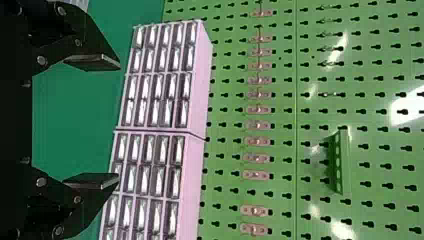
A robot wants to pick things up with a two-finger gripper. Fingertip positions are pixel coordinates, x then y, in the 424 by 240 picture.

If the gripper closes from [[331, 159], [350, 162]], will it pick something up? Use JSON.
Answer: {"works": true}

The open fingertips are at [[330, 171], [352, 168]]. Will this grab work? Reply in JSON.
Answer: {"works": true}

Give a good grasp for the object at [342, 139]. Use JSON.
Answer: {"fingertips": [[328, 159], [353, 163]]}

